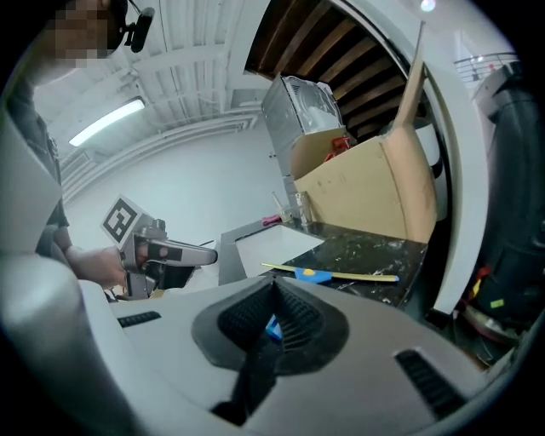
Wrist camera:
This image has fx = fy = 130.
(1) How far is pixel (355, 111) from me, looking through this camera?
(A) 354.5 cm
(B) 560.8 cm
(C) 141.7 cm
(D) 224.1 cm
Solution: C
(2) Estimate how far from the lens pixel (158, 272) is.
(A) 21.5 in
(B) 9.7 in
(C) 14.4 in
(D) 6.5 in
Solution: D
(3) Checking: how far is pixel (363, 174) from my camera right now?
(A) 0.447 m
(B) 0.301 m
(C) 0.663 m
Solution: B
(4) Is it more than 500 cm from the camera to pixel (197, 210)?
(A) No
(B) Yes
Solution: A
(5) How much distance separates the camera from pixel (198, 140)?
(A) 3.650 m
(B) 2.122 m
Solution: B
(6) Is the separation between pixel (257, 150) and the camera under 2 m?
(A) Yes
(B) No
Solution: B
